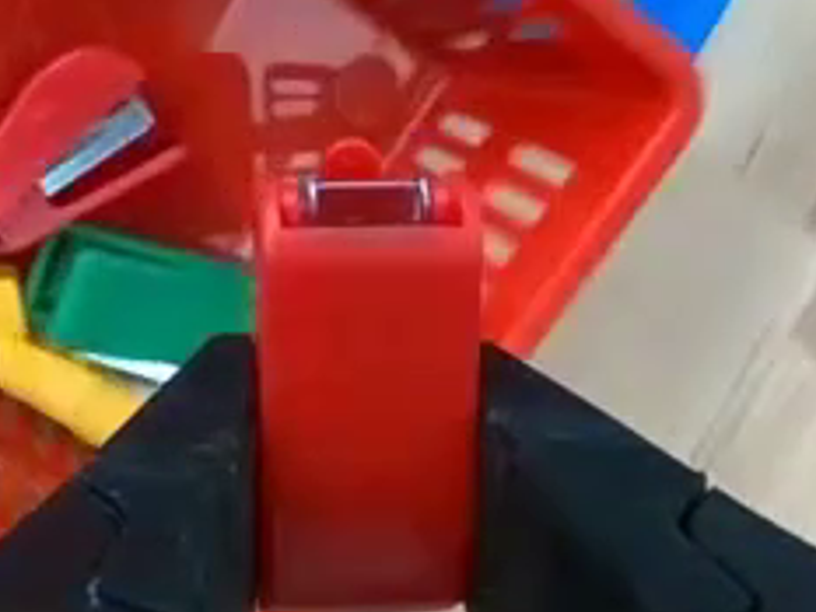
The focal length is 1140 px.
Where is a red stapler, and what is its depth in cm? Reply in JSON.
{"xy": [365, 400], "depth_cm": 8.8}
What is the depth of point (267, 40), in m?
0.20
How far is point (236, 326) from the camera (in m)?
0.19
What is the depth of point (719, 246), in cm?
23.6
